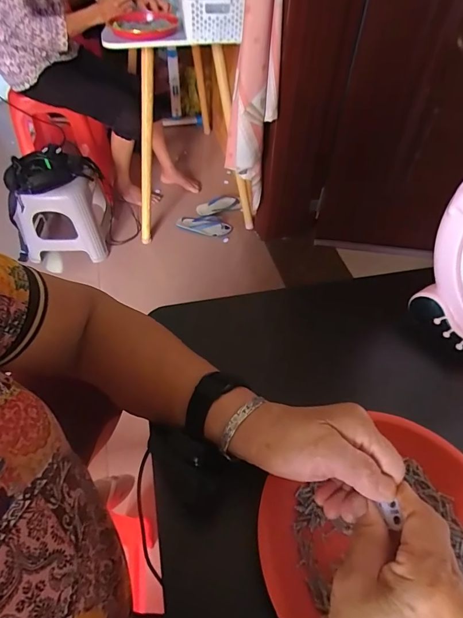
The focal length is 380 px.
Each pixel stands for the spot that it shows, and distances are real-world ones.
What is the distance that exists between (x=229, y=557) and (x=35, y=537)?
0.171 metres

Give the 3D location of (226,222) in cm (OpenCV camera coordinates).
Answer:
(-2.2, -38.7, 172.8)

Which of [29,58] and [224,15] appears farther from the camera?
[29,58]

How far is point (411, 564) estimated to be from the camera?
0.665ft

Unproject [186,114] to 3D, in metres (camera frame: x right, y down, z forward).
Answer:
(-0.264, -1.154, 2.276)

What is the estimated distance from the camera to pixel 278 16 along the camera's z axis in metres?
1.022

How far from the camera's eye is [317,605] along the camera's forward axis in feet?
0.920

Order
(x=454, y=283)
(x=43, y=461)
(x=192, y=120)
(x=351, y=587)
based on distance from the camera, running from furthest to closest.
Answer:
(x=192, y=120) → (x=454, y=283) → (x=43, y=461) → (x=351, y=587)

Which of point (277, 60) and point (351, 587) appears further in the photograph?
point (277, 60)

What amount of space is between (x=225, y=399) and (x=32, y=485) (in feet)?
0.478

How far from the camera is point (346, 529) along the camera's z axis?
313 millimetres

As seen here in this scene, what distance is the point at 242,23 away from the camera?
1.076 metres

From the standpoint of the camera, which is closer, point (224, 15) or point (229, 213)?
point (224, 15)

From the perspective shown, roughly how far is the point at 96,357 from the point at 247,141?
1.089m

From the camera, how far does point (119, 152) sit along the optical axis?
177.9cm

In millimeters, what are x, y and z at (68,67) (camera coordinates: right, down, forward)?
(-593, -877, 1392)

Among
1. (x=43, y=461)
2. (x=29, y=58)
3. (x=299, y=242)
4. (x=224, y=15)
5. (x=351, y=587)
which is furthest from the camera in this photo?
(x=299, y=242)

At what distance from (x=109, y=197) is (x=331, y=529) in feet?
5.408

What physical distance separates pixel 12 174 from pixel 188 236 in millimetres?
757

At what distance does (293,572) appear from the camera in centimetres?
28.9

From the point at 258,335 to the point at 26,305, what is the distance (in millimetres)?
326

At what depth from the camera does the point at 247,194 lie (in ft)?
5.169

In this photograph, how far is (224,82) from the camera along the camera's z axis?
1334mm
